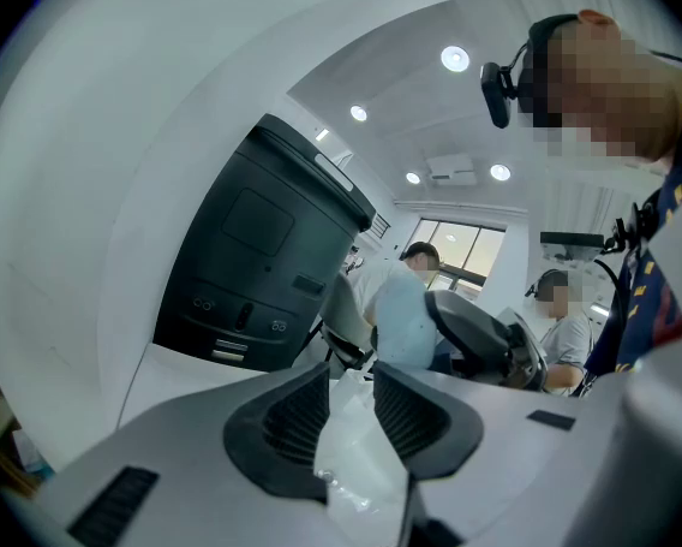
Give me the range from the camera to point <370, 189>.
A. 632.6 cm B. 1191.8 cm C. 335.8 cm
A
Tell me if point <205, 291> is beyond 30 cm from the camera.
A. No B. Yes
B
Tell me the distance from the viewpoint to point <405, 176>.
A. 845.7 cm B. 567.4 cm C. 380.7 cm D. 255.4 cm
B
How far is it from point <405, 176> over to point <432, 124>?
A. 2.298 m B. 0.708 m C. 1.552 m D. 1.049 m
A
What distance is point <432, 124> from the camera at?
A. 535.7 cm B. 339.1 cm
B
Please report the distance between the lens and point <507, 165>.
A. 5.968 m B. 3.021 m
B
